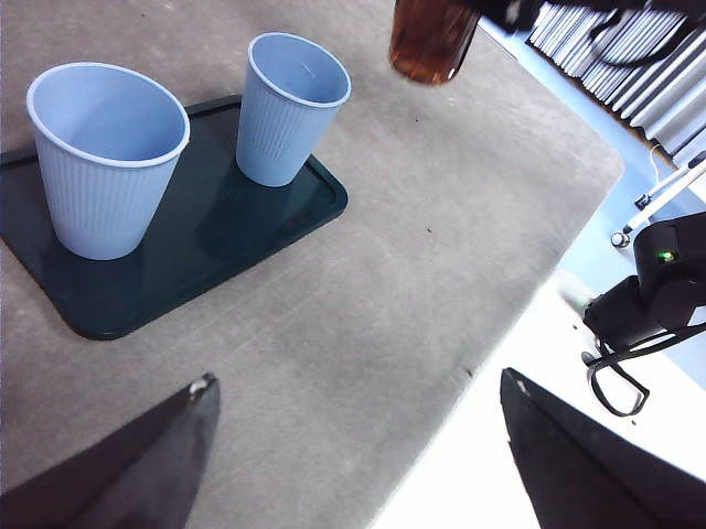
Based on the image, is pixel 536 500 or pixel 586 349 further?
pixel 586 349

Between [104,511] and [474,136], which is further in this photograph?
[474,136]

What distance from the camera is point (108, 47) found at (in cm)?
47.5

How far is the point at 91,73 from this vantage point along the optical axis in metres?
0.301

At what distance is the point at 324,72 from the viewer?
16.90 inches

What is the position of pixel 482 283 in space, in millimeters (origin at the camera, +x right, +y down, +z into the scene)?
(126, 19, 521)

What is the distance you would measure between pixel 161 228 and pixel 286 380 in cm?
15.0

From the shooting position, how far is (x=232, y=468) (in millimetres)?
313

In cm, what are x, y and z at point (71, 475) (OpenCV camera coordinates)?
(-4.5, 3.3, 7.9)

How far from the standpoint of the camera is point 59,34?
456 mm

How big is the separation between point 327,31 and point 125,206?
476 millimetres

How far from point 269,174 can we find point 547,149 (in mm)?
496

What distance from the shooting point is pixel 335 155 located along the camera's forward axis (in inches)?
21.10

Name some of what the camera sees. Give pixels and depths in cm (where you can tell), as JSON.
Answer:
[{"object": "held bottle", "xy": [432, 39]}, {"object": "tray", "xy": [221, 231], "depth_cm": 40.7}]

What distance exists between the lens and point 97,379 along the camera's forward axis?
0.308m

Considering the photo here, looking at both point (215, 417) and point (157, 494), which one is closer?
point (157, 494)

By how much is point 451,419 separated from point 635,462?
1.122 ft

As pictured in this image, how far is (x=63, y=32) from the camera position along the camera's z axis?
0.461m
